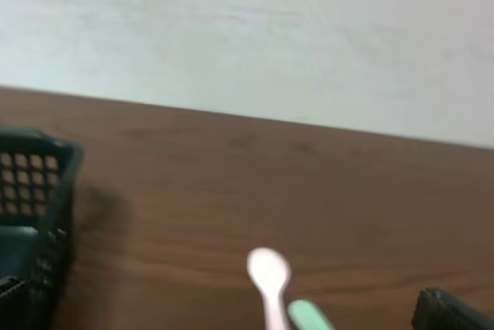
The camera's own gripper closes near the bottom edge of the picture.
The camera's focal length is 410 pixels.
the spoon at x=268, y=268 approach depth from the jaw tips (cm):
20.9
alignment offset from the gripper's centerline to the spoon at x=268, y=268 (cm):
right by 4.1 and down by 15.2
